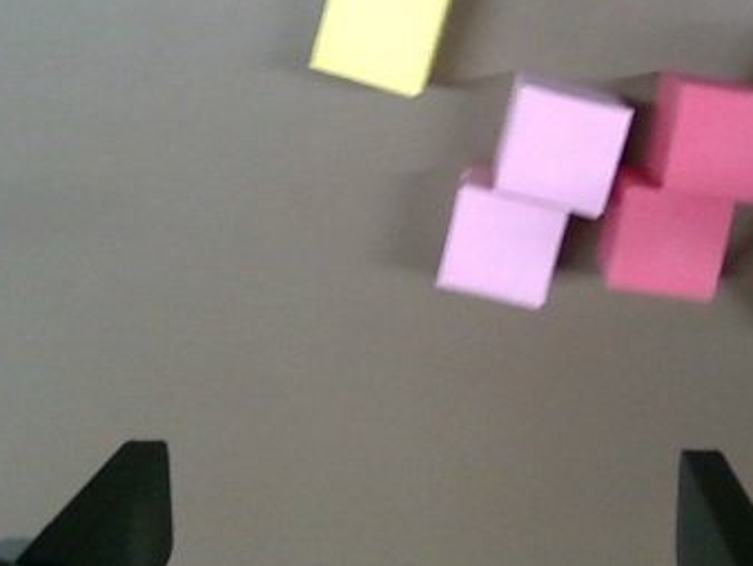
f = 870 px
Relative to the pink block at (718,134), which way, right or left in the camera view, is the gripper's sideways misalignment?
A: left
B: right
A: left
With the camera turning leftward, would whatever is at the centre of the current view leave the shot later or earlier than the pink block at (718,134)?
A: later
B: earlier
A: later
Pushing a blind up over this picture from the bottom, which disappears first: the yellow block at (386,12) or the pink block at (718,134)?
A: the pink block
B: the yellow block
A: the pink block
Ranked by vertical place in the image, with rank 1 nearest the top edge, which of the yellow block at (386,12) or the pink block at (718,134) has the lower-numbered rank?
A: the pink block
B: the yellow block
B: the yellow block
